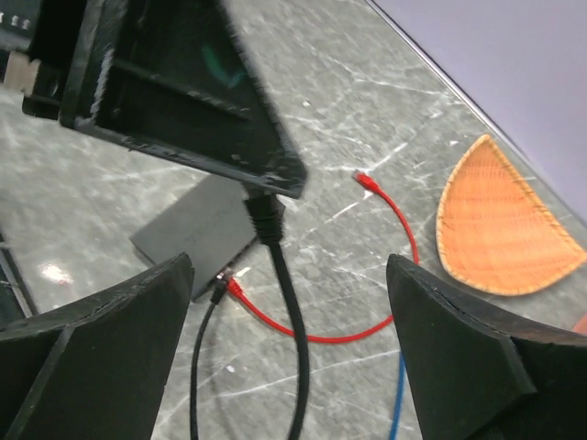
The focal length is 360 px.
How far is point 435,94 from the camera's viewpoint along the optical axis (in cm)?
64.1

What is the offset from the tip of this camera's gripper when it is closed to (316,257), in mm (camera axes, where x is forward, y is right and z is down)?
(315, 26, 32)

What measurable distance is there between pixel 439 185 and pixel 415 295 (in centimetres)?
48.4

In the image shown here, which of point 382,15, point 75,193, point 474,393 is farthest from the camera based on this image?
point 382,15

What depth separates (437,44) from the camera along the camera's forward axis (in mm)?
674

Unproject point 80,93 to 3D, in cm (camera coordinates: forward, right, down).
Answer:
(10.8, -6.6, -3.7)

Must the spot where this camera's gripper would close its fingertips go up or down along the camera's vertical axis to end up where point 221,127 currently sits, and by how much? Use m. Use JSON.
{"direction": "up", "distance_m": 0.052}

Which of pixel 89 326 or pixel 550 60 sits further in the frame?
pixel 550 60

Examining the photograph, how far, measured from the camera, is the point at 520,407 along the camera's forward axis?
62 mm

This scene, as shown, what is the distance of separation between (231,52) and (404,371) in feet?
1.330

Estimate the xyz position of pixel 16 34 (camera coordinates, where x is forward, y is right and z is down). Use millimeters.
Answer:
(95, -75, -49)

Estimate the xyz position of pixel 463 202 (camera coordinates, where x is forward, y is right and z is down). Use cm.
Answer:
(53.0, 24.1, -2.4)

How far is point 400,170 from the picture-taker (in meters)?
0.551

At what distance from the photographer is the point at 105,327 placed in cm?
8.5

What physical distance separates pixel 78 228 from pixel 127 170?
0.094 metres

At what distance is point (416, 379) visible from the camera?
0.111 metres

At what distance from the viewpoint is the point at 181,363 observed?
0.382 metres

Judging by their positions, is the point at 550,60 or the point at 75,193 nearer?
the point at 75,193

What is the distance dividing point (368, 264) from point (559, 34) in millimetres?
428

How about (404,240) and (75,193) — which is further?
(404,240)

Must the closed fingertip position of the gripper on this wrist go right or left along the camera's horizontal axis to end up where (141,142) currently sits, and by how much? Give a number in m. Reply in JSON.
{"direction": "left", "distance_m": 0.049}

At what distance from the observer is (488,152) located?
1.737 ft

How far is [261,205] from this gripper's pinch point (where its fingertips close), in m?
0.026

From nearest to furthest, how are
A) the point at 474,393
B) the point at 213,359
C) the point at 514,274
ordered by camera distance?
1. the point at 474,393
2. the point at 213,359
3. the point at 514,274

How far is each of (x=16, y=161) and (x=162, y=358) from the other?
0.457 metres

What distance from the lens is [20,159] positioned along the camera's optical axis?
44.2 centimetres

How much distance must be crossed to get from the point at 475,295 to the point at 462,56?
0.430m
